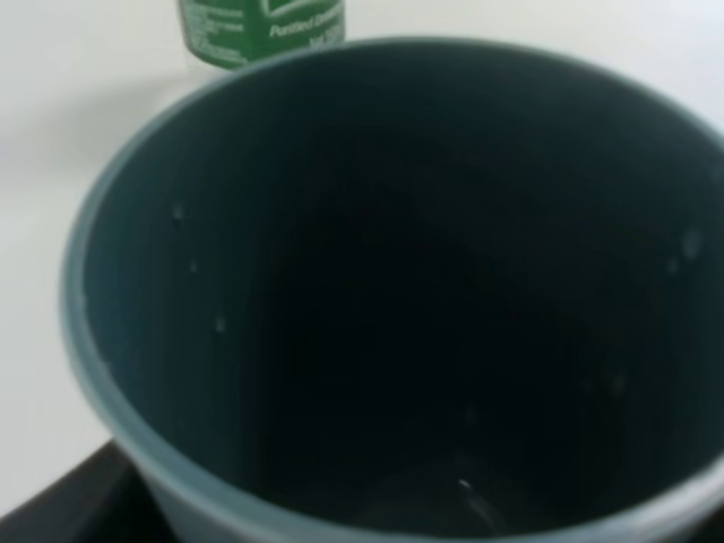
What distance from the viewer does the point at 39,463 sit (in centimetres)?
18.9

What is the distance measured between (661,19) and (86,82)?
29.4 centimetres

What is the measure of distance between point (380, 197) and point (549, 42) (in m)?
0.267

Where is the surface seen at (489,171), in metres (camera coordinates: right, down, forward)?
(0.022, -0.016, 0.116)

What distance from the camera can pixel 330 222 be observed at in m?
0.125

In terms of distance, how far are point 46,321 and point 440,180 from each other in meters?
0.161

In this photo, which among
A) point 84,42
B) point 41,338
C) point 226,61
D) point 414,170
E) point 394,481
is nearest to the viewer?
point 414,170

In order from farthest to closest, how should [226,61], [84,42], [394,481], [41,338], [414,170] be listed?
[84,42]
[226,61]
[41,338]
[394,481]
[414,170]

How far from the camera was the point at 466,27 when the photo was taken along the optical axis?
0.365 meters

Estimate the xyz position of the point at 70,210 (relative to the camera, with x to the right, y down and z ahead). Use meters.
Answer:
(-0.110, -0.021, 0.262)

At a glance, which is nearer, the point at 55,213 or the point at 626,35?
the point at 55,213

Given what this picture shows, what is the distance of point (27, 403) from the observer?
0.202m

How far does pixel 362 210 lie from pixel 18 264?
16.4cm

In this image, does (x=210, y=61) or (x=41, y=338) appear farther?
(x=210, y=61)

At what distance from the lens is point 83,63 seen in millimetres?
333

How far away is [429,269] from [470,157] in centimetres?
2.6

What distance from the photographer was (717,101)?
12.48 inches

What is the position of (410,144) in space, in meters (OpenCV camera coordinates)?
(0.008, -0.021, 0.116)

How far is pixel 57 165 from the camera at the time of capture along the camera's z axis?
0.277 m

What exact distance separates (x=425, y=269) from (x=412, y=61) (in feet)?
0.140

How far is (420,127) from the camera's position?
114mm

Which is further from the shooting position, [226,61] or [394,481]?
[226,61]

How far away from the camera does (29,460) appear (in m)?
0.189
